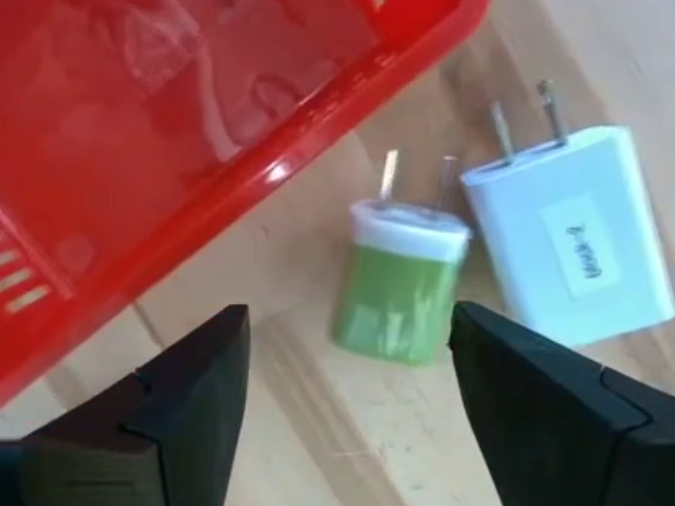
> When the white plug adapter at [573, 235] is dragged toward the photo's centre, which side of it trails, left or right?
right
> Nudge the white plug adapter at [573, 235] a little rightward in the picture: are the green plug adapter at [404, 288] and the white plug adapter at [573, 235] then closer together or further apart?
further apart
